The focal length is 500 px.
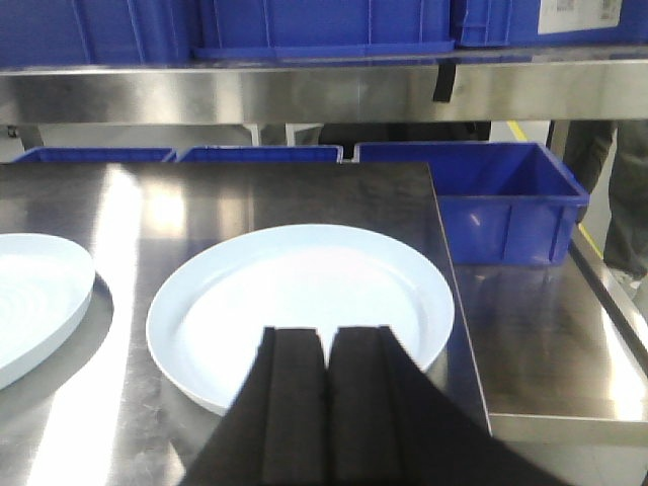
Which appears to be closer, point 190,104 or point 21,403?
point 21,403

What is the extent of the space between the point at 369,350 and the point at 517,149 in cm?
120.4

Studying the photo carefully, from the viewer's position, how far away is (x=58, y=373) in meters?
0.298

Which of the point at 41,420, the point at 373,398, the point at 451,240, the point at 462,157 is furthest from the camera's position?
the point at 462,157

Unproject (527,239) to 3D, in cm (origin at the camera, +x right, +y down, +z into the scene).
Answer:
(41.9, 2.8, 104.2)

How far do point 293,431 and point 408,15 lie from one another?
652mm

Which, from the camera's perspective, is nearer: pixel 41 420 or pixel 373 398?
pixel 373 398

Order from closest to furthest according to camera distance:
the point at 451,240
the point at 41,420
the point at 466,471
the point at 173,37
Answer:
the point at 466,471 → the point at 41,420 → the point at 173,37 → the point at 451,240

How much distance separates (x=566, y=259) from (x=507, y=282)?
0.531ft

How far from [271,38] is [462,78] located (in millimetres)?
292

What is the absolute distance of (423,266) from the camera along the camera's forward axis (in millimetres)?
346

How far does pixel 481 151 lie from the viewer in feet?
3.969

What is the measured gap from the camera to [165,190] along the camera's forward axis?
511 mm

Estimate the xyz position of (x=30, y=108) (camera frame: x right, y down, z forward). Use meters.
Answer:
(-0.323, -0.129, 0.559)

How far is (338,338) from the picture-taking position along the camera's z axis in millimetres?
104

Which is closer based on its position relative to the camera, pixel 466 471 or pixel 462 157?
pixel 466 471

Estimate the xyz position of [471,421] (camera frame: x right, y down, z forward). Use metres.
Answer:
(0.023, 0.030, 0.077)

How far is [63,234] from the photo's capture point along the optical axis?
1.451ft

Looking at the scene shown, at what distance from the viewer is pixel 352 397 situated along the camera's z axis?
8.8cm

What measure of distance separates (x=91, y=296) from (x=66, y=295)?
0.65 inches

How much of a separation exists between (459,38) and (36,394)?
613 mm

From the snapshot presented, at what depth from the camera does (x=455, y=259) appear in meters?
1.088

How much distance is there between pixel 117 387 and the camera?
11.21 inches
